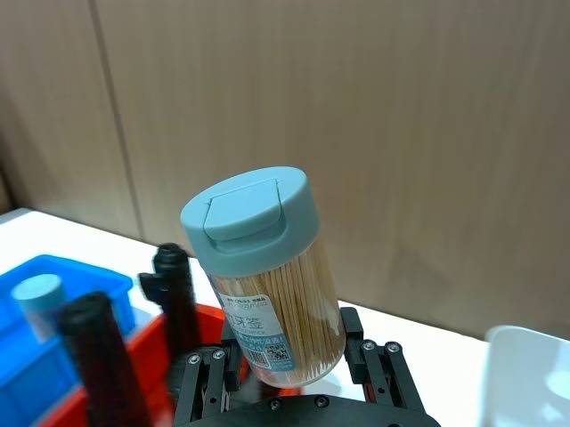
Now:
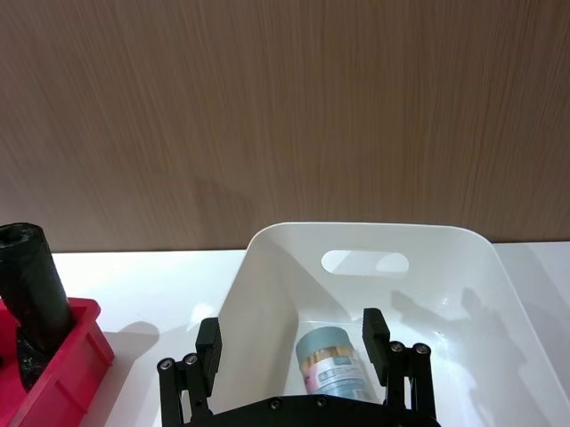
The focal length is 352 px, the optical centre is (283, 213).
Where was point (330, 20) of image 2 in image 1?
out of view
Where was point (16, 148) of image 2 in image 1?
hidden
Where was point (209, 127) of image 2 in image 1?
[436, 205]
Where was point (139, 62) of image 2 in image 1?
[393, 136]
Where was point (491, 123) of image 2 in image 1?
out of view
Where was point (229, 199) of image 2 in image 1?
[425, 273]
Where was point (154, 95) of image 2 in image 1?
[394, 166]
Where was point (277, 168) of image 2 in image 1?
[491, 258]
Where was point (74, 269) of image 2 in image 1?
hidden
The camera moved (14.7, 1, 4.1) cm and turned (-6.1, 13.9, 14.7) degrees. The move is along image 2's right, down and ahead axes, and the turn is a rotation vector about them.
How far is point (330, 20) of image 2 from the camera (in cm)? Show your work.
Match in image 1: out of view, so can't triangulate
Depth by eye ≈ 32.4 cm
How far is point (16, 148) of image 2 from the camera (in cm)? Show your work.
Match in image 1: hidden, so can't triangulate
Depth by eye ≈ 43.8 cm
